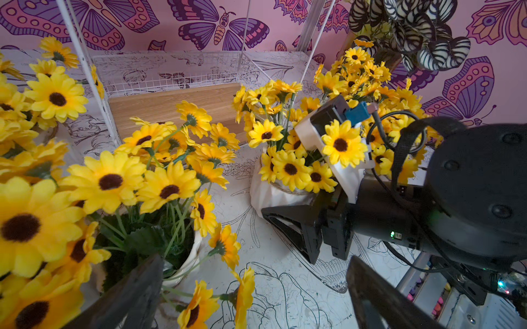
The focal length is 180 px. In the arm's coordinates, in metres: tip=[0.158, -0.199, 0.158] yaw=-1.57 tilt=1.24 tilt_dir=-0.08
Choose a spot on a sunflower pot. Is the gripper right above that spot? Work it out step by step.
Sunflower pot: at (271, 197)
Where the gripper would land: (240, 285)
Offset right in the picture ≈ 0.036 m
Offset up in the picture ≈ 0.090 m
Picture right, in the arm's axes = (cos(yaw), sin(yaw)) = (cos(-1.57), sin(-1.57)) = (0.001, -1.000)
Picture up, in the arm's axes = (-sin(yaw), cos(yaw)) = (1.000, 0.001)
Move = offset right × picture right + offset up × picture up = 0.036 × (0.001, -1.000) + 0.090 × (1.000, 0.001) = (0.090, -0.036) m
New position = tip + move = (0.158, -0.199) + (0.090, -0.036) = (0.248, -0.235) m
Length of the move = √(0.090² + (-0.036)²) = 0.097 m
Lined up (within 0.02 m)? 0.097 ≥ 0.02, so no
